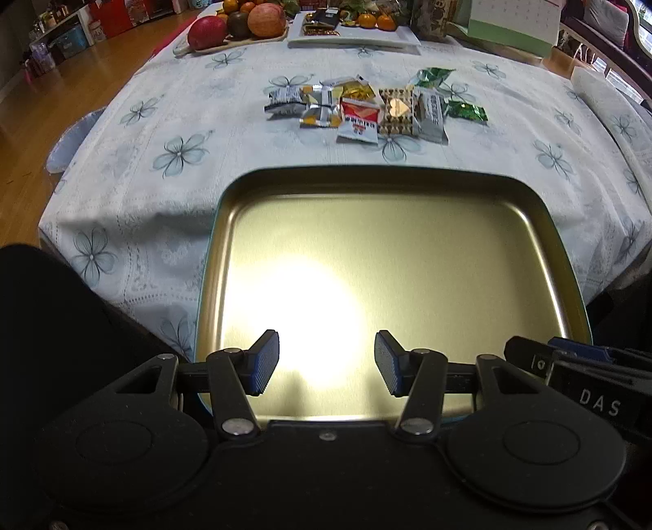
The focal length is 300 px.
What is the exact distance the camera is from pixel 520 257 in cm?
25.1

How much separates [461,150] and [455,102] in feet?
0.321

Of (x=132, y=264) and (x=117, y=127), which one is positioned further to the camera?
(x=117, y=127)

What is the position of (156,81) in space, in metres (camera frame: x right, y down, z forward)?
(-0.326, -0.347, 0.427)

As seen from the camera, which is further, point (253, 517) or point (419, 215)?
point (419, 215)

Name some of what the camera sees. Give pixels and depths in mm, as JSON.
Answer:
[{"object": "shallow gold tin tray", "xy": [542, 229], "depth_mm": 248}, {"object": "white tray", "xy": [366, 38], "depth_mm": 435}, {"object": "tabletop", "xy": [170, 196], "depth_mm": 289}]

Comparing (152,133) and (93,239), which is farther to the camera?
(152,133)

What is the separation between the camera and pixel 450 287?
23.9cm

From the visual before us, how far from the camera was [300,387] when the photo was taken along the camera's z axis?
20.4 cm

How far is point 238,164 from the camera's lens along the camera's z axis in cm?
30.9

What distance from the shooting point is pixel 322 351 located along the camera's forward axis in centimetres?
21.6

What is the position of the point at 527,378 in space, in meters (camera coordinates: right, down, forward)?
(0.060, 0.034, 0.074)

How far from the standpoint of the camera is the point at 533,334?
0.218 m

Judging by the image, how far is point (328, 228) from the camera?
0.860 ft

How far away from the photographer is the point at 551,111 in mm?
391

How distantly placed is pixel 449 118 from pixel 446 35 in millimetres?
347

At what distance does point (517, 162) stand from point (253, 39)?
53.8 centimetres

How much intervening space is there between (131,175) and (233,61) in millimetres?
292
